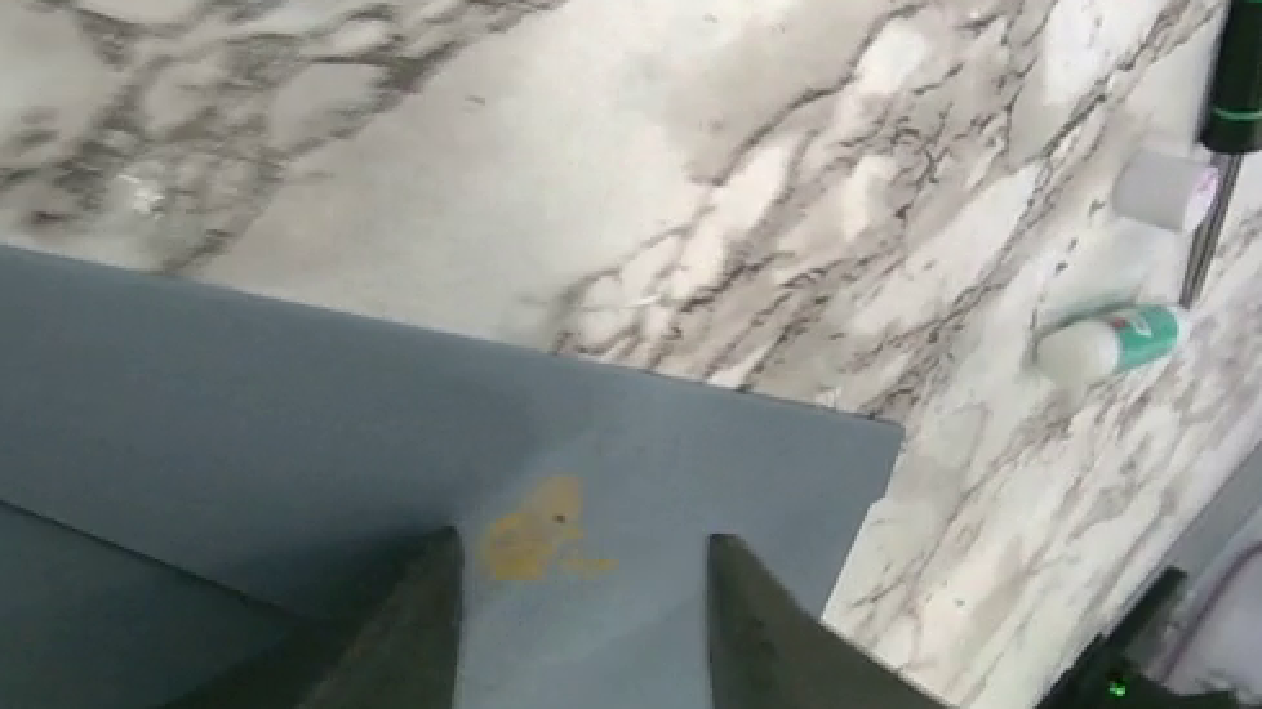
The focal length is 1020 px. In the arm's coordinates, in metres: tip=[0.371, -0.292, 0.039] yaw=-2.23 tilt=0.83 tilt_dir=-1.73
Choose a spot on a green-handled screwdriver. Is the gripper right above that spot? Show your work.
Green-handled screwdriver: pixel (1252, 47)
Spot straight below the gripper: (501, 503)
Error right in the picture ≈ 0.271 m
Error up in the picture ≈ 0.043 m
Picture right, in the arm's axes = (cos(yaw), sin(yaw)) = (cos(-2.23), sin(-2.23)) = (-0.612, -0.790)
Picture up, in the arm's axes = (-sin(yaw), cos(yaw)) = (0.790, -0.612)
Move = error right × picture right + error up × picture up = 0.271 × (-0.612, -0.790) + 0.043 × (0.790, -0.612) = (-0.132, -0.240) m
Goal = tip + move = (0.371, -0.292) + (-0.132, -0.240) = (0.239, -0.532) m
Distance to move = √((-0.132)² + (-0.240)²) = 0.274 m
Lined up (within 0.02 m)? 0.274 ≥ 0.02, so no
